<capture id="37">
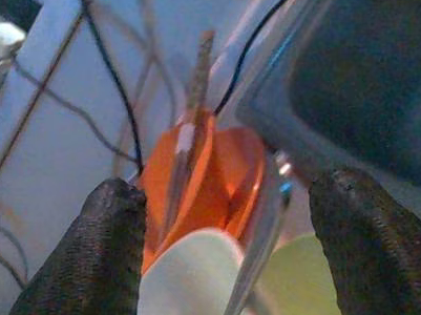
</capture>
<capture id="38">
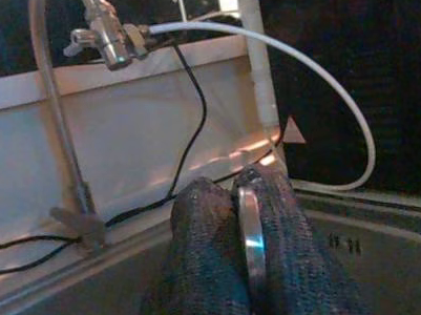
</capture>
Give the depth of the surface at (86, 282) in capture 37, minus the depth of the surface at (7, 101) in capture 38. -429 mm
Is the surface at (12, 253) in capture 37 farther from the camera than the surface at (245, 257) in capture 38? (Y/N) Y
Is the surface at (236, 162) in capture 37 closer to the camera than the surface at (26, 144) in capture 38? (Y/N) Y
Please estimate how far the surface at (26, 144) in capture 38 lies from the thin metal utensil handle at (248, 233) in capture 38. 506 mm
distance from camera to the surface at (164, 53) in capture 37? 484 mm
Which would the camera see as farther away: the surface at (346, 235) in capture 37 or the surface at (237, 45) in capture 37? the surface at (237, 45) in capture 37
